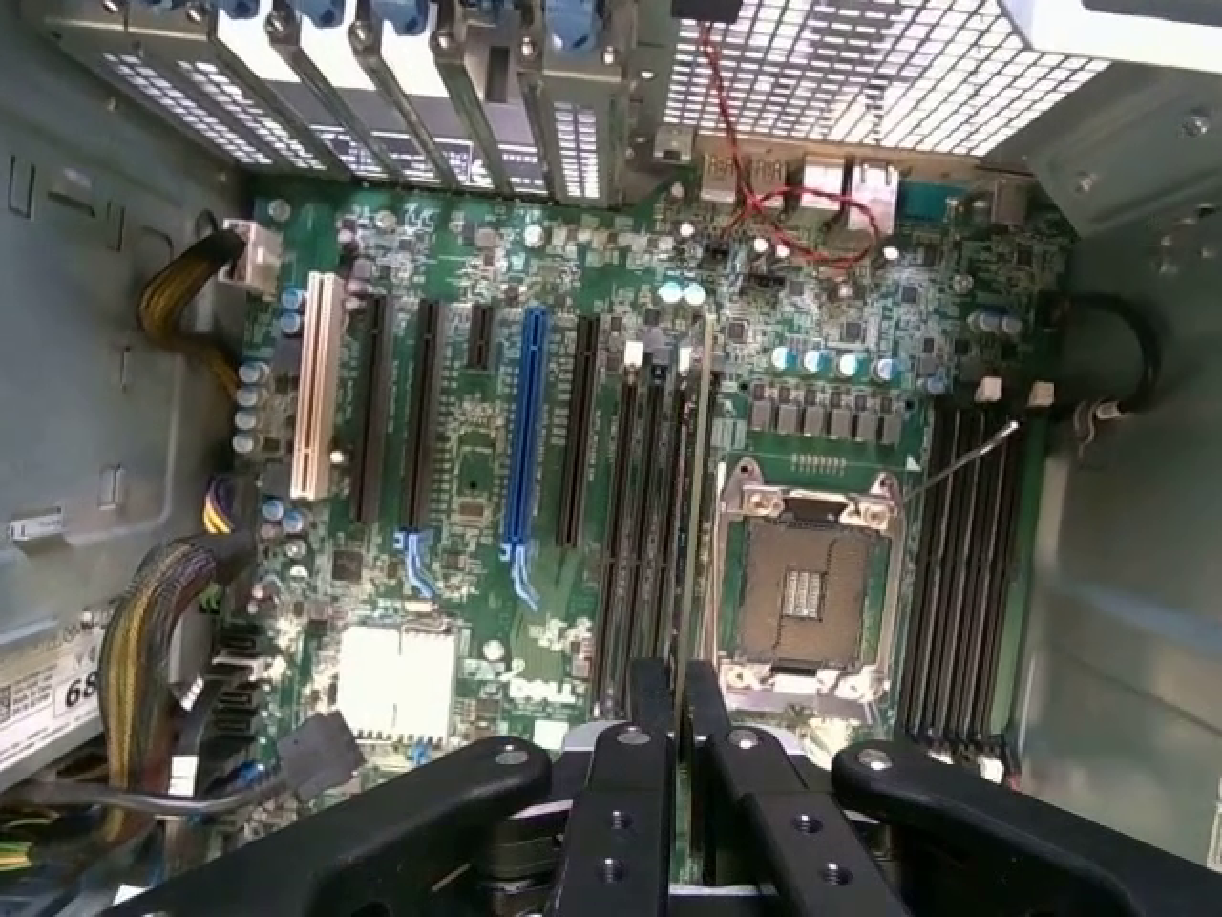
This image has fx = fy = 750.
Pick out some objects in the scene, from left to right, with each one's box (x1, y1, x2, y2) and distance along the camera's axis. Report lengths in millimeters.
1. black yellow cable bundle: [0, 531, 254, 869]; 219 mm
2. black yellow cable bundle: [137, 229, 244, 397]; 225 mm
3. black cable connector: [183, 527, 258, 585]; 236 mm
4. green motherboard: [235, 176, 1069, 800]; 297 mm
5. black cable connector: [277, 711, 365, 802]; 244 mm
6. red wire: [699, 23, 882, 269]; 257 mm

